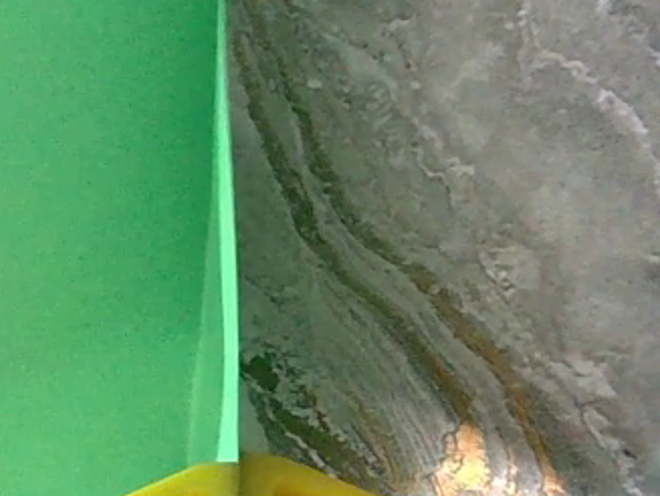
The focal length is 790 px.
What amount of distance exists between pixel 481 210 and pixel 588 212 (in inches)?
0.48

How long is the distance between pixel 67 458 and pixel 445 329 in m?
0.060

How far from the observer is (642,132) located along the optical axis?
89 mm

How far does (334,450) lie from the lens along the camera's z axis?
11.8 cm

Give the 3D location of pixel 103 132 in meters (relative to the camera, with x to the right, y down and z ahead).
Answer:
(-0.030, -0.015, 0.101)

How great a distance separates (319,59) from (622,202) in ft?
0.133

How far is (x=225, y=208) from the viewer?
101 millimetres

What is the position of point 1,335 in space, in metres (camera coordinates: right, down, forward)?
(-0.047, 0.013, 0.108)

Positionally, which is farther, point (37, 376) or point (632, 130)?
point (37, 376)

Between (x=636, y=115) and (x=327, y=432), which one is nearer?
(x=636, y=115)

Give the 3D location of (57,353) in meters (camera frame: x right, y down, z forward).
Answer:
(-0.039, 0.015, 0.111)

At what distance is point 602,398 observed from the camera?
99 mm

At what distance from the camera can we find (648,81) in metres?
0.088

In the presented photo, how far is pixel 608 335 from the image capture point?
0.096 meters

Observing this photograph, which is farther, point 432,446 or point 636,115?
point 432,446

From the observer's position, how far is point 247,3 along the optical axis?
0.106 meters

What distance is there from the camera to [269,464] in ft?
0.291

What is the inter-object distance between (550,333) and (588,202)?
0.055 ft

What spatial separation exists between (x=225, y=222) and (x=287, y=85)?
0.069 ft

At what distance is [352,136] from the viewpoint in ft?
0.342

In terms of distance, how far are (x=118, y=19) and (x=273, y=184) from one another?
0.102 ft
